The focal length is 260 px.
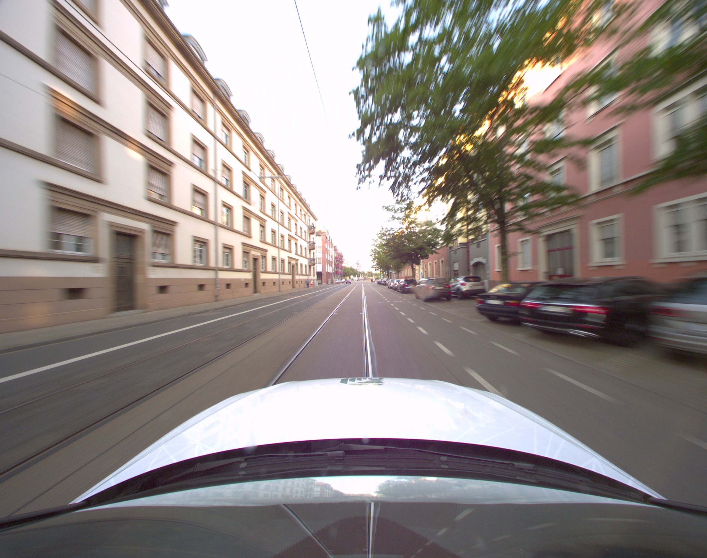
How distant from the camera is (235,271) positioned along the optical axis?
2188 centimetres

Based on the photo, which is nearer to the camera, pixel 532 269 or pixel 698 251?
pixel 698 251

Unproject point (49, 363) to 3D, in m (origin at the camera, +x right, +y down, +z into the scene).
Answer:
(-6.03, 1.65, 5.17)

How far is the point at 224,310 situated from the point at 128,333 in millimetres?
6531

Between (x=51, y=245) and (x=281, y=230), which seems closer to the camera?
(x=51, y=245)

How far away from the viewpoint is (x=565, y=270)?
46.9 feet

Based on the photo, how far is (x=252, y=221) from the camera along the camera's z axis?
2540 centimetres

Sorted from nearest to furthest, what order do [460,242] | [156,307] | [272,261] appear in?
[156,307], [460,242], [272,261]

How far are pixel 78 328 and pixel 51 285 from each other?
5.74 ft

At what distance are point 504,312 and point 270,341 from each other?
22.6 feet

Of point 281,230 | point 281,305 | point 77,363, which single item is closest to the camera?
point 77,363

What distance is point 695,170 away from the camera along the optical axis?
4.56 m

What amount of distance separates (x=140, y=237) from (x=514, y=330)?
52.5 feet

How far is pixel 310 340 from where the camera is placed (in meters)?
6.66

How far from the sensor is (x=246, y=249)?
24.0m

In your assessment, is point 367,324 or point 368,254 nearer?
point 367,324

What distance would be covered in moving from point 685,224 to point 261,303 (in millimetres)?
20407

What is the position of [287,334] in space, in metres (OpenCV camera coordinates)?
(-1.95, 1.57, 7.28)

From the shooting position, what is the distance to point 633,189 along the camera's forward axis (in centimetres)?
505

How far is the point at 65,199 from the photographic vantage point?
9.36 meters

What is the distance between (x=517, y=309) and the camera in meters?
7.75

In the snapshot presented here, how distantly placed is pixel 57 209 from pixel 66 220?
442mm

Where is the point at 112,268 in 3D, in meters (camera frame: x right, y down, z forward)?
(-10.33, -0.37, 11.12)
